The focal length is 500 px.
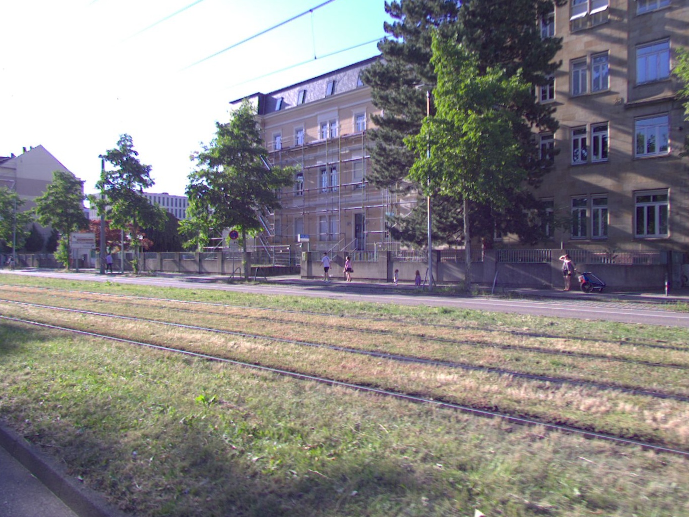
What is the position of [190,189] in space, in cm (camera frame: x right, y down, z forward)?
(-879, -384, 2894)

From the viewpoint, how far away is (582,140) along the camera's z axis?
1162 inches

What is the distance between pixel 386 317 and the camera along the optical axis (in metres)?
11.2

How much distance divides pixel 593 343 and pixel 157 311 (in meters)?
9.52

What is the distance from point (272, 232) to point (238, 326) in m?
41.3

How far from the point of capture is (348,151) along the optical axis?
43242mm

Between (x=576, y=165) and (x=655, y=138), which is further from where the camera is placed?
(x=576, y=165)

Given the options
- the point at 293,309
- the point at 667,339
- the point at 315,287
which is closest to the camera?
the point at 667,339

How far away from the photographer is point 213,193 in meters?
29.9

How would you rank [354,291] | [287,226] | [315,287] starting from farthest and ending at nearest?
[287,226], [315,287], [354,291]

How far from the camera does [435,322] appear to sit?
34.2ft

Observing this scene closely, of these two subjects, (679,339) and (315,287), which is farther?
(315,287)

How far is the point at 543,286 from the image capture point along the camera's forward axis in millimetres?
22701

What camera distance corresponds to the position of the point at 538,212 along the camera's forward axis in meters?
28.8

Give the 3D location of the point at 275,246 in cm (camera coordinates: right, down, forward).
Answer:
(-680, -114, 4997)

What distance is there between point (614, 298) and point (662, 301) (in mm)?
1597

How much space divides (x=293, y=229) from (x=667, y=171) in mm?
31315

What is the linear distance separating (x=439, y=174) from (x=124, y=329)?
43.0ft

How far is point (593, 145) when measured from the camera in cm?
2928

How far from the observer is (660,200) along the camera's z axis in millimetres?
27370

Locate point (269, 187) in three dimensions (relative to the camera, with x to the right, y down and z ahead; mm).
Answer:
(-4643, -4332, 31370)

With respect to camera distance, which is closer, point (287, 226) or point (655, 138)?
point (655, 138)

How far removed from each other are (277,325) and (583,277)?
52.2 feet
